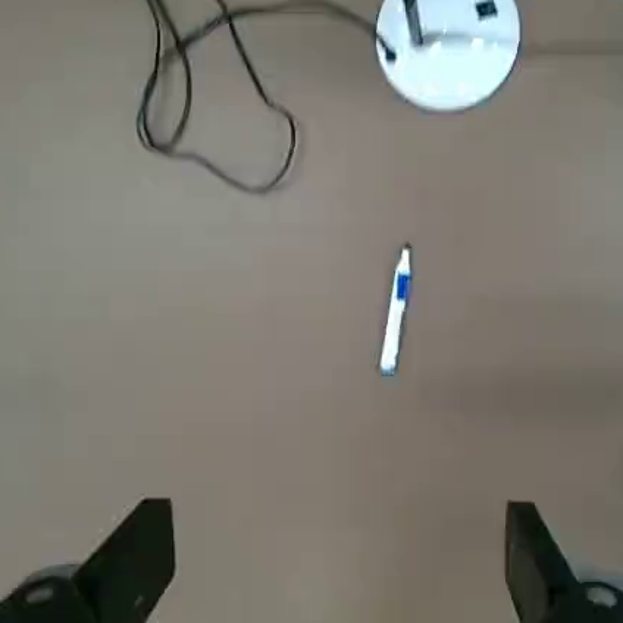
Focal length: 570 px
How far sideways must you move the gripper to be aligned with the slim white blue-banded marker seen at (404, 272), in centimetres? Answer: Right by 3.3 centimetres.
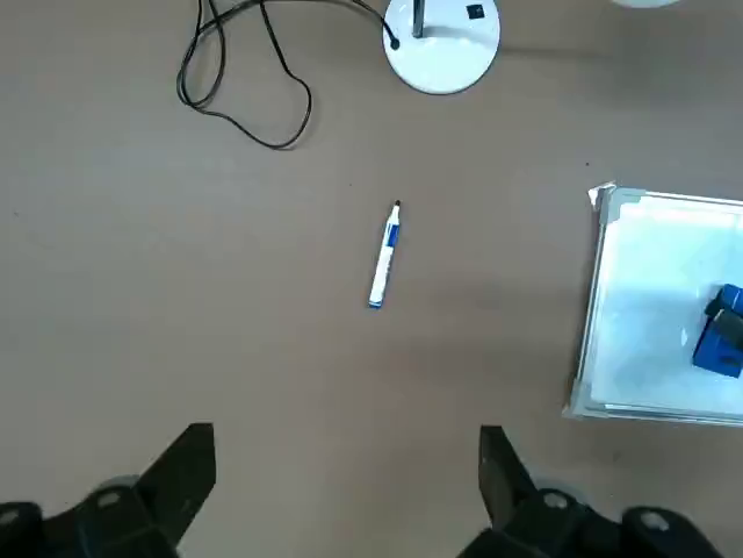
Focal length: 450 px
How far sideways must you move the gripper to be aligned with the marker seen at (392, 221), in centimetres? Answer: Right by 2.5 centimetres.
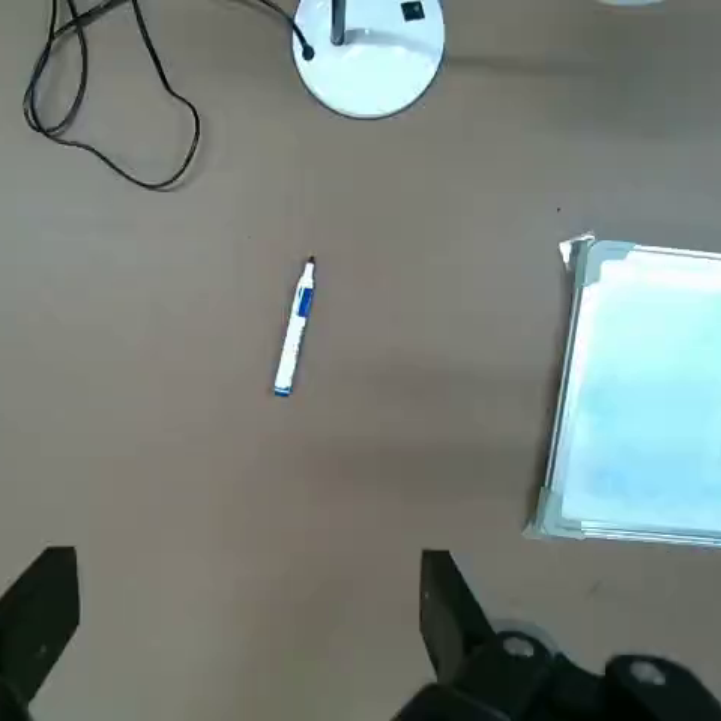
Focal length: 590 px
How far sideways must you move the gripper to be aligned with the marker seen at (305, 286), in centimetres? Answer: Right by 2.2 centimetres.
